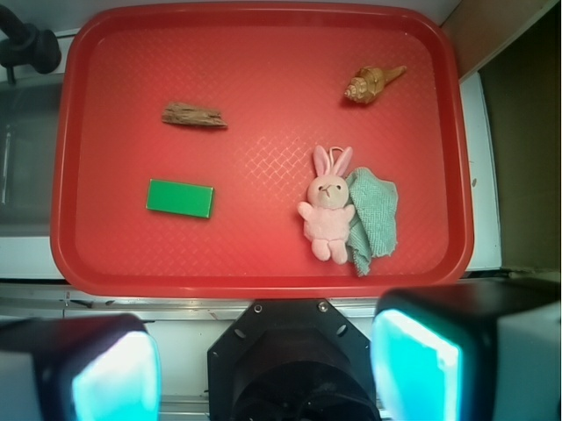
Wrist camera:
How far apart, point to point, are point <62, 174> and the shell near <373, 85> (millimeters)? Return JSON.
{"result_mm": 313}
Quick sanity check: the shell near <373, 85> more than 600 millimeters out from the camera? Return JSON.
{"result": false}
Pick the farther one: point <472, 135> or point <464, 261>. Return JSON.
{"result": "point <472, 135>"}
If I drew a straight line from point <472, 135> to point <182, 87>, how long would it be (millimeters)? Return JSON.
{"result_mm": 322}
From the camera, how far is point <182, 87> (millimeters)? Return JSON.
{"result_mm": 296}
What's the camera's distance to point <62, 174> (millimeters)? Return JSON.
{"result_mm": 269}
